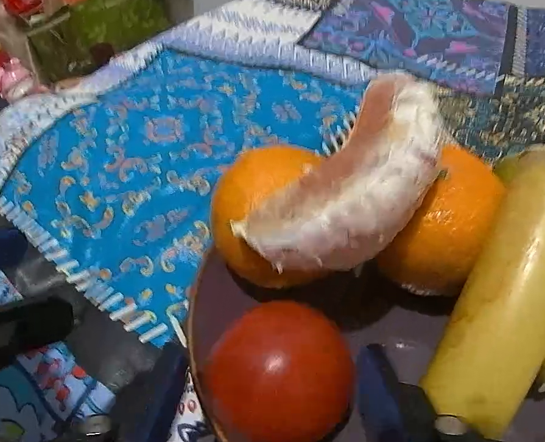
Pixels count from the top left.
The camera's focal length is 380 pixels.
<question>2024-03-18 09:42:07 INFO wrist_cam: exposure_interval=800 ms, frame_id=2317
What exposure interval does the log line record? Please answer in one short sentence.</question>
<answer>The recorded exposure interval is 800 ms.</answer>
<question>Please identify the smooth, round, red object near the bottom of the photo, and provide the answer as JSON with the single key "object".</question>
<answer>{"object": "tomato"}</answer>
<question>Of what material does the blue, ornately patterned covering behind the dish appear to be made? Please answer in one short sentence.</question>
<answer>The blue patterned covering appears to be made of fabric.</answer>
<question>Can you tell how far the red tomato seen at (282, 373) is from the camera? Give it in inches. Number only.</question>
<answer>3.9</answer>
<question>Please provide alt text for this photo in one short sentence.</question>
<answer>Assorted produce rests on a dark dish beside a blue patterned surface.</answer>
